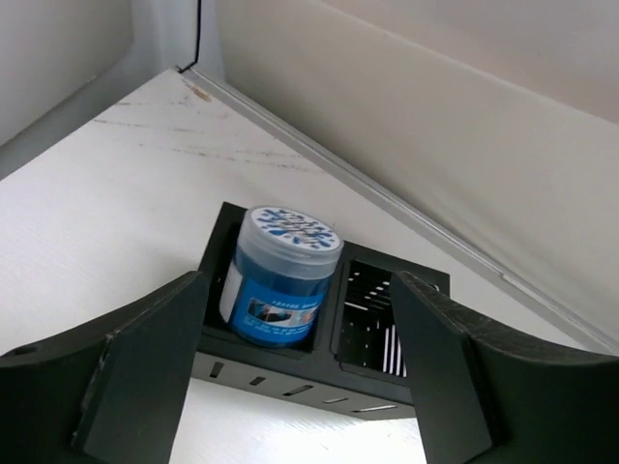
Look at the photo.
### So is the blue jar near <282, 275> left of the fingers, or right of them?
left

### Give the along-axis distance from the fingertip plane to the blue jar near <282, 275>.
about 3.8 cm

